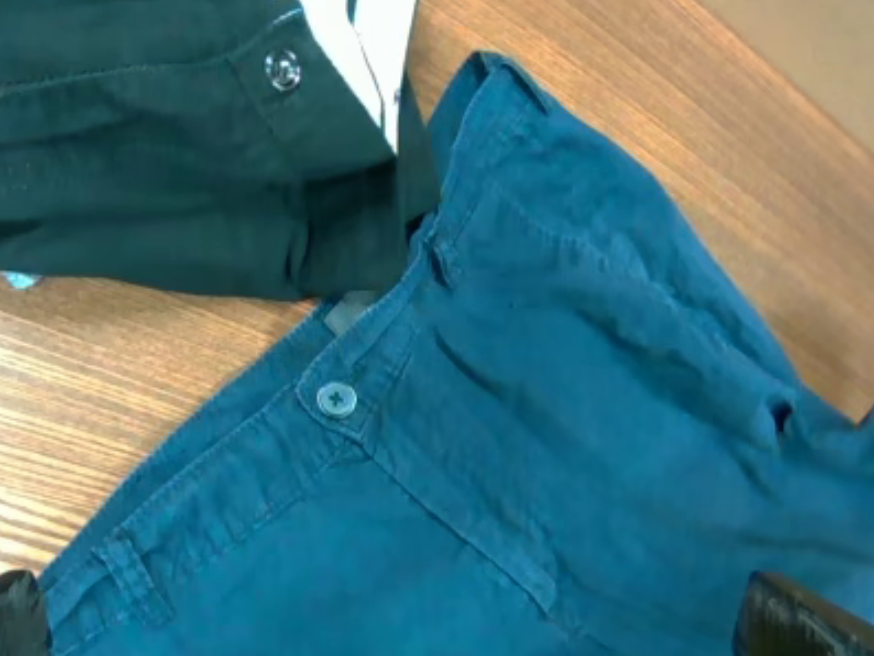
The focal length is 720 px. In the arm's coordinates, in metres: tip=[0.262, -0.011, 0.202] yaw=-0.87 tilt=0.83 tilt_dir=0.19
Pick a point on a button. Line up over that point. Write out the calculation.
Button: pixel (335, 395)
Where the gripper would land: (136, 554)
Error right in the picture: about 0.078 m
Error up in the picture: about 0.069 m
Picture right, in the arm's axes = (cos(yaw), sin(yaw)) = (cos(-0.87), sin(-0.87)) = (0.645, -0.764)
Picture up, in the arm's axes = (-sin(yaw), cos(yaw)) = (0.764, 0.645)
Move = error right * picture right + error up * picture up = 0.078 * (0.645, -0.764) + 0.069 * (0.764, 0.645) = (0.103, -0.015) m
New position = tip + move = (0.262, -0.011) + (0.103, -0.015) = (0.365, -0.026) m
Length of the move = sqrt(0.103^2 + (-0.015)^2) = 0.104 m
Already lined up (within 0.02 m)? 0.104 >= 0.02, so no
